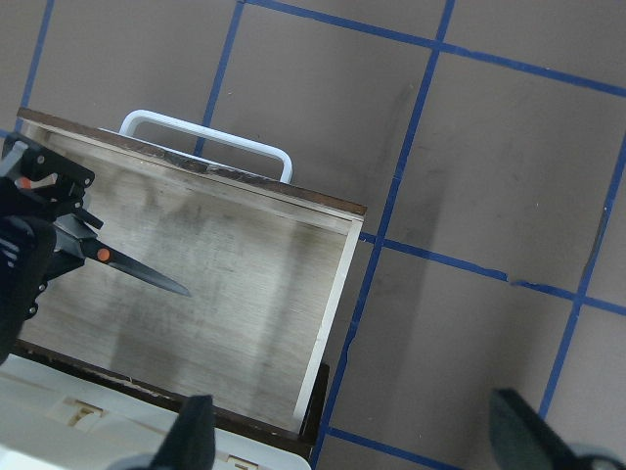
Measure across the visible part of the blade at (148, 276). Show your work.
True size ≈ 10.8 cm
Edge pixels: (82, 243), (187, 296)
Size in pixels = sqrt((187 - 82)^2 + (296 - 243)^2) = 118 px
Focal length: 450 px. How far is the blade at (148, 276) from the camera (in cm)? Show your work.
Depth = focal length * true size / size in pixels = 450 * 10.8 / 118 = 41.2 cm
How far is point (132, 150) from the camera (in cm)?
39.2
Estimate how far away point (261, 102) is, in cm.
55.3
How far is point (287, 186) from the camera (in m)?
0.382
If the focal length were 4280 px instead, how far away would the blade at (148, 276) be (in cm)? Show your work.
Depth = focal length * true size / size in pixels = 4280 * 10.8 / 118 = 391.7 cm
